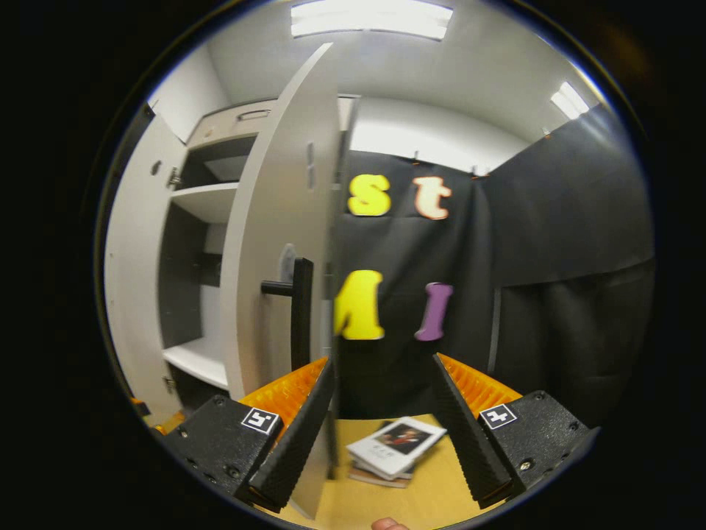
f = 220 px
extra camera distance point (527, 335) compared to point (243, 414) (millimetres):
582
point-to-point distance point (243, 414)–point (382, 257) (millimetres):
818
camera range to point (382, 257) (millimetres):
857
